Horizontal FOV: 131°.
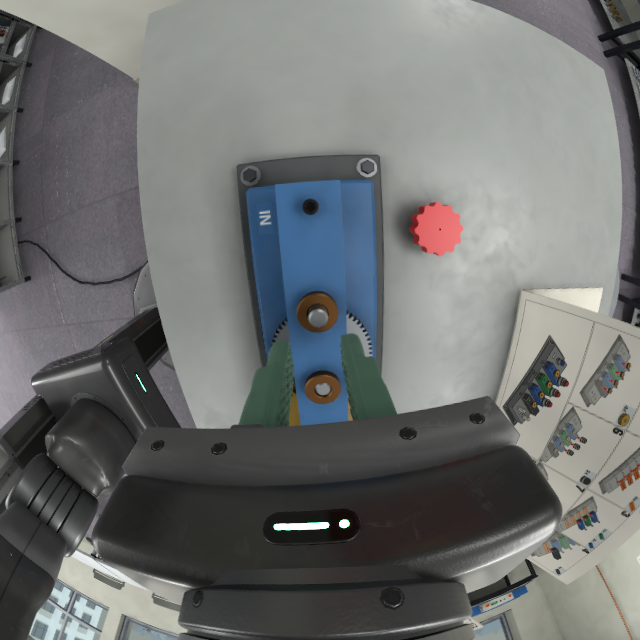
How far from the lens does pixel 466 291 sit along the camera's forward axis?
26.4 cm

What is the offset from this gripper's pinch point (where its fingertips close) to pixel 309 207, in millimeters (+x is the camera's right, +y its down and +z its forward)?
(-4, -85, -7)

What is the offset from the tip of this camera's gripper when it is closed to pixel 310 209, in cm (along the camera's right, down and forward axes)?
(-0.4, -8.4, -0.6)

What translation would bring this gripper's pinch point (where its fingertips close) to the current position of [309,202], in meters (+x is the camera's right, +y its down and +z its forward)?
(-0.004, -0.088, -0.009)

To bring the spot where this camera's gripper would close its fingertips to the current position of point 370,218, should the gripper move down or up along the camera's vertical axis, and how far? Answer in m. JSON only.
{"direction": "up", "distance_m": 0.102}

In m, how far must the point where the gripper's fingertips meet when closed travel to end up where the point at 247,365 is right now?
0.149

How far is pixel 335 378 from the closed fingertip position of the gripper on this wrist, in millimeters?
44

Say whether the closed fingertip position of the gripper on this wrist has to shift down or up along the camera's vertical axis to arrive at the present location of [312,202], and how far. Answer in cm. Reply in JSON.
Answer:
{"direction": "up", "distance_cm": 8.7}

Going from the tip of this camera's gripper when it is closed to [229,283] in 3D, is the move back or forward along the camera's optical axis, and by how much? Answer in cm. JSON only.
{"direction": "forward", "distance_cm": 9.3}

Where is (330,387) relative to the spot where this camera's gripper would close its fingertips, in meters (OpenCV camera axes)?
(0.010, 0.031, 0.039)

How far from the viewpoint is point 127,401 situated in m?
0.343

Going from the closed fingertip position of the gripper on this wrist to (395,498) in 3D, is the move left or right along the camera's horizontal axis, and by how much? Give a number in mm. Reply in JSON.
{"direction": "right", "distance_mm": 17}

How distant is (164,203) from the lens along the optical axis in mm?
224

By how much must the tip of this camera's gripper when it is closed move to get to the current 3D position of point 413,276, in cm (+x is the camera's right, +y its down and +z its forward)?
(9.2, -6.1, 9.5)

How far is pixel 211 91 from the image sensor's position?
0.608ft

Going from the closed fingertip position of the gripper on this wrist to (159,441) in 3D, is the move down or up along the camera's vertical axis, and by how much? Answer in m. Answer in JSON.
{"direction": "down", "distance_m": 0.017}

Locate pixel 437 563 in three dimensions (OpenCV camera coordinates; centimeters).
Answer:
(2.1, 4.3, 3.3)
